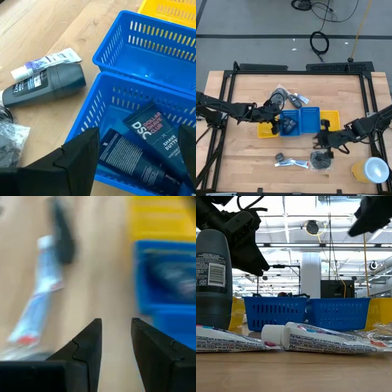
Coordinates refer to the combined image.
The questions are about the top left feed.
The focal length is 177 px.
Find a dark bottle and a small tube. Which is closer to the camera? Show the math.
Dark bottle: pixel (44, 86), depth ≈ 21.7 cm
Small tube: pixel (47, 61), depth ≈ 26.4 cm
Comparison: 21.7 < 26.4
Closer to the camera: dark bottle
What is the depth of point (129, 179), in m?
0.184
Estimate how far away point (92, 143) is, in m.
0.087
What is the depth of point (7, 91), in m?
0.226
